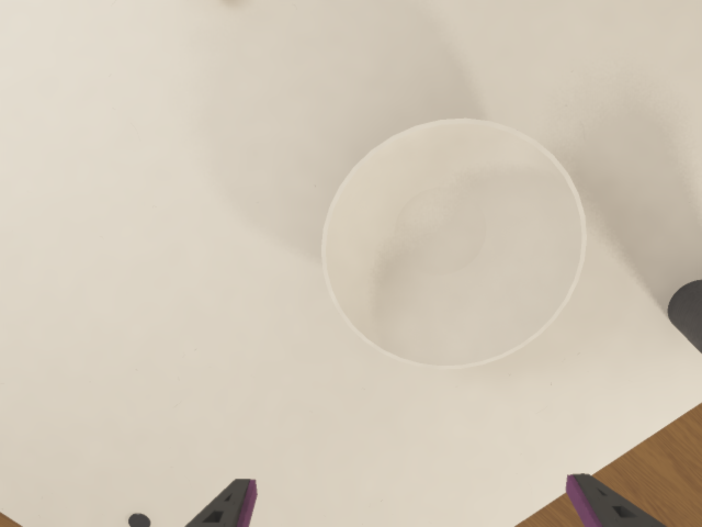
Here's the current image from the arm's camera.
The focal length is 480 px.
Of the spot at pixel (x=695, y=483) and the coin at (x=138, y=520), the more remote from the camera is the spot at pixel (x=695, y=483).
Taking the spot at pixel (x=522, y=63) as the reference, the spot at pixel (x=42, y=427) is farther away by 119 millimetres.
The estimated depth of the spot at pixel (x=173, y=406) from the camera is 445 millimetres.
